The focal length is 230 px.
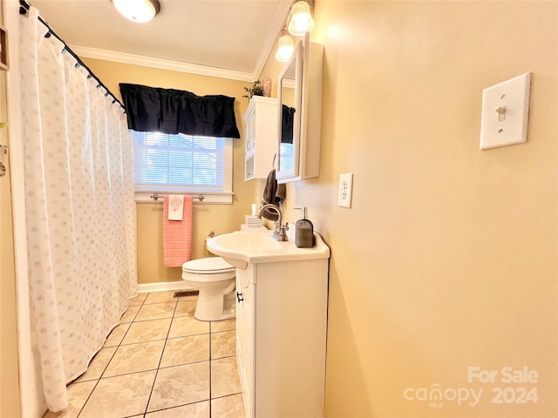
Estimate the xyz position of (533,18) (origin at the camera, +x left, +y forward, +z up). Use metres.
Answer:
(-0.43, 0.39, 0.32)

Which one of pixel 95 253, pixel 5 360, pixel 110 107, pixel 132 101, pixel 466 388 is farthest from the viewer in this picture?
pixel 132 101

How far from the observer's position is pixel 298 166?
1.12 meters

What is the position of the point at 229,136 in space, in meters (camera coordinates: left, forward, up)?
(0.53, 2.52, 0.79)

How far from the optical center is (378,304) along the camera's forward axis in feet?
2.52

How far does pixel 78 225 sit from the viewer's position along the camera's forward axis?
1.37m

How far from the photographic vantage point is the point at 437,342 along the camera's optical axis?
574 mm

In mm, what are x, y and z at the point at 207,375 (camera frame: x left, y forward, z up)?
(430, 1395, -998)

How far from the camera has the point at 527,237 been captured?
1.34 feet

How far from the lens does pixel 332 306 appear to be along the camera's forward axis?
3.42 ft

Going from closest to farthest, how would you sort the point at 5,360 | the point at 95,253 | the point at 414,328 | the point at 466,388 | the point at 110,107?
the point at 466,388
the point at 414,328
the point at 5,360
the point at 95,253
the point at 110,107

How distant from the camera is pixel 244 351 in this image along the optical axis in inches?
47.4

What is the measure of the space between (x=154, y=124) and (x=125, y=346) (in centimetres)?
194

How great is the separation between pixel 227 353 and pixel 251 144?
1.62 meters

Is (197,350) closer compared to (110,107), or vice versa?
(197,350)

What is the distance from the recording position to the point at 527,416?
1.36ft

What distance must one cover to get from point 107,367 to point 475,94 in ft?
7.00

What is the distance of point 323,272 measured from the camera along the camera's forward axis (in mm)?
1070

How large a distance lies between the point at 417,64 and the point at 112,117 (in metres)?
2.21

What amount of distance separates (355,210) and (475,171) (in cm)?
43

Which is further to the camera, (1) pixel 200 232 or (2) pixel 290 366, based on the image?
(1) pixel 200 232

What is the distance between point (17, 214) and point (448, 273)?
1.54 metres

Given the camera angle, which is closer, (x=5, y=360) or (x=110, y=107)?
(x=5, y=360)
